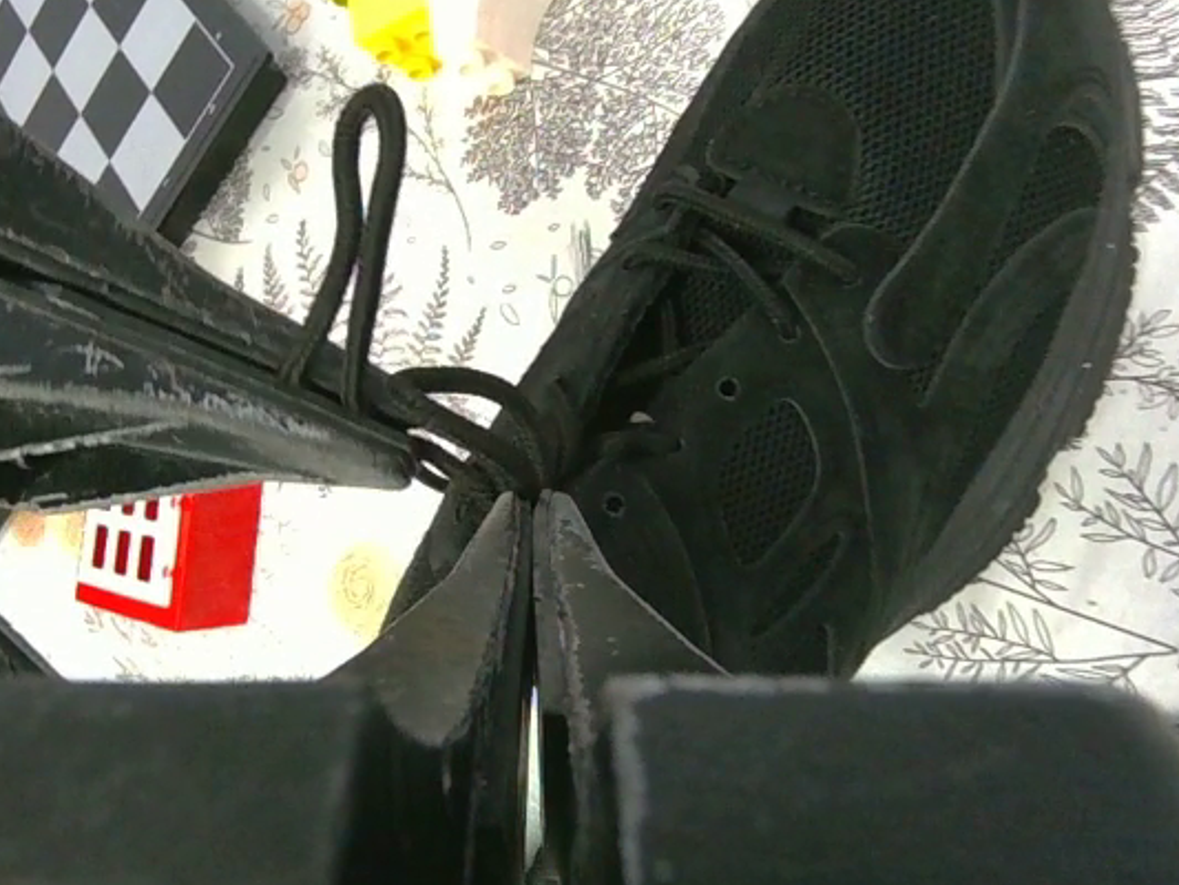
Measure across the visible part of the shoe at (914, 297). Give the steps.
Actual size ≈ 10.6 cm
Endpoints: (666, 146), (1091, 405)
Size in the image = √((1091 - 666)² + (405 - 146)²) = 498 px
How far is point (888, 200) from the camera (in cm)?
17.6
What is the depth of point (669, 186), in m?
0.19
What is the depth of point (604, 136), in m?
0.29
